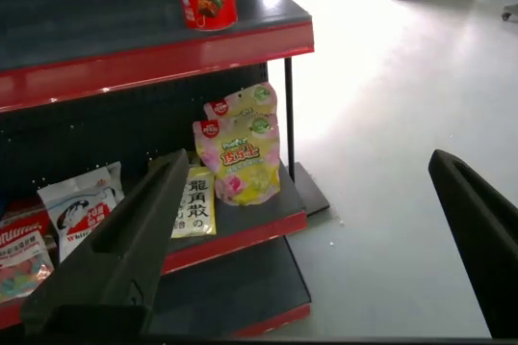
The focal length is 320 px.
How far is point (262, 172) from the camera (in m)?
0.685
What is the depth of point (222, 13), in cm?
37.7
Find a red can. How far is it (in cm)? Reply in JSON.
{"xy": [201, 13], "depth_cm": 36.9}
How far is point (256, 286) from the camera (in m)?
1.021
